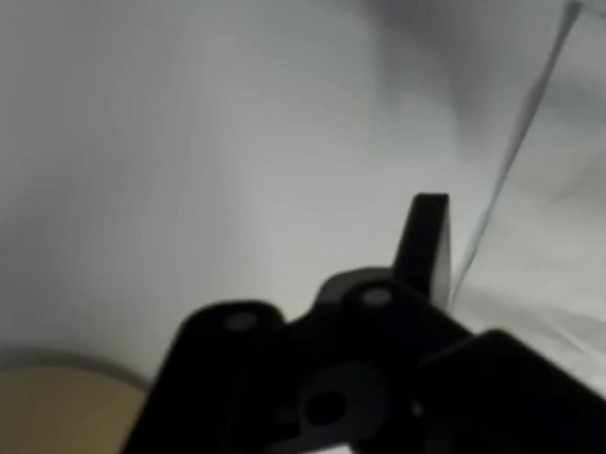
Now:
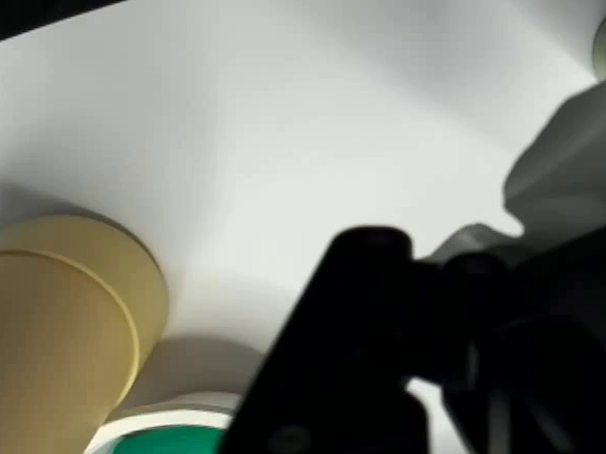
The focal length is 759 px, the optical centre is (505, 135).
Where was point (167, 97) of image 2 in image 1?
[136, 129]
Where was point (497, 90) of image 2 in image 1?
out of view
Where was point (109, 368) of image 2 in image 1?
out of view
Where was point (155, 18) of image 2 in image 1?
out of view
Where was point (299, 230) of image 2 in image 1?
hidden
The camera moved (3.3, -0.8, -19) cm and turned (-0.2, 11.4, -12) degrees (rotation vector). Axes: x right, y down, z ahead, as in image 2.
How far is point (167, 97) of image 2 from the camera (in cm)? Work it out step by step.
Match in image 1: (136, 129)
Lens distortion: small
Without the rotation = (136, 129) rotated by (0.2, -11.4, 12) degrees = (-61, 22)
Shift in x = -61 − 167 = -228 px
Pixels from centre = -61 − 505 = -566 px
Depth = (focal length × move right − pixels from centre × move ahead) / shift = (759 × 3.3 − (-566) × (-19)) / (-228) = (2504.7 − 10754) / (-228) = -8249.3 / (-228) = 36.2 cm
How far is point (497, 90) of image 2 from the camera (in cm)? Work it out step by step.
Match in image 1: out of view, so can't triangulate
Depth ≈ 38.5 cm
